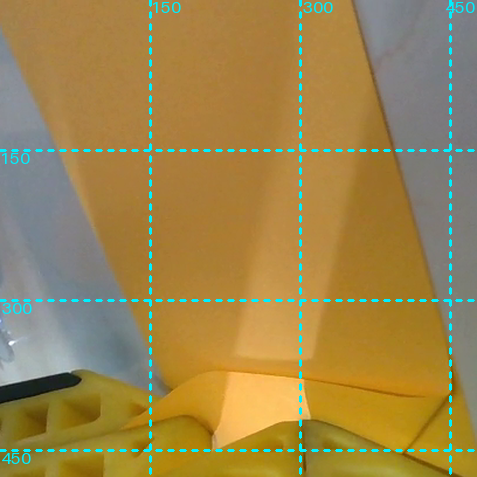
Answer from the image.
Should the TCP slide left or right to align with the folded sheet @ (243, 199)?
Left
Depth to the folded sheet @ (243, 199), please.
Roughly 8.0 centimetres
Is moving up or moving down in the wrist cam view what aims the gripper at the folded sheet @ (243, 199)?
Up
